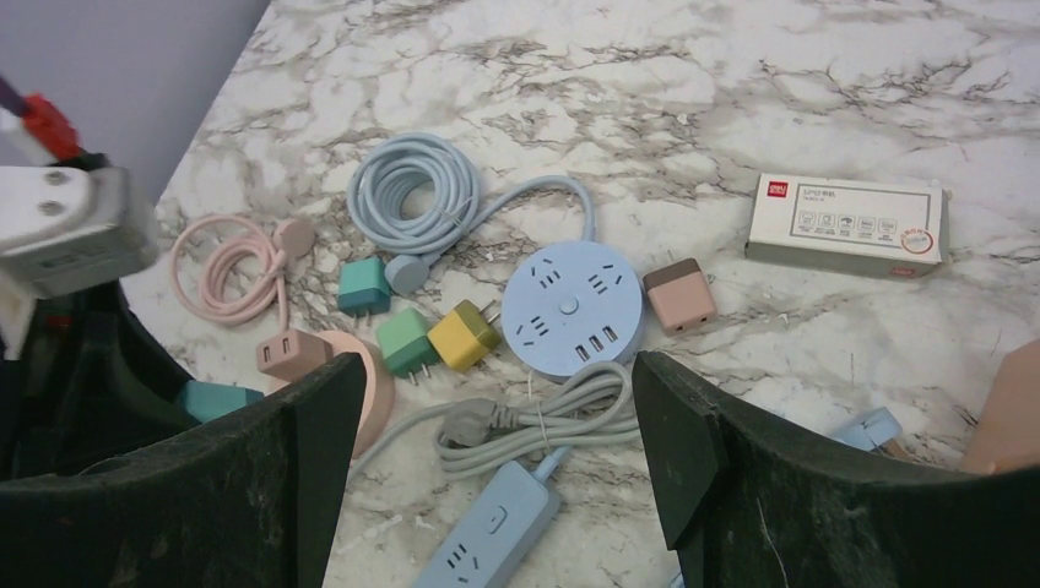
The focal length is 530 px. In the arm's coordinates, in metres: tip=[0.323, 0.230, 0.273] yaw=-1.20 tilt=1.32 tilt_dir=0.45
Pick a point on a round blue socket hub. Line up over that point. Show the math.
Round blue socket hub: at (570, 306)
Where the gripper would land: (626, 466)
Offset right in the picture ~ -0.026 m
Offset up in the picture ~ 0.112 m
Picture right, in the arm's axes = (cos(yaw), sin(yaw)) = (cos(-1.20), sin(-1.20)) = (0.362, -0.932)
Picture up, in the arm's axes = (-sin(yaw), cos(yaw)) = (0.932, 0.362)
Move = offset right * picture right + offset up * picture up = -0.026 * (0.362, -0.932) + 0.112 * (0.932, 0.362) = (0.095, 0.065) m
Target = tip + move = (0.323, 0.230) + (0.095, 0.065) = (0.418, 0.295) m
Distance to move = sqrt(0.095**2 + 0.065**2) = 0.115 m
Lined up already (within 0.02 m)? 0.115 >= 0.02, so no
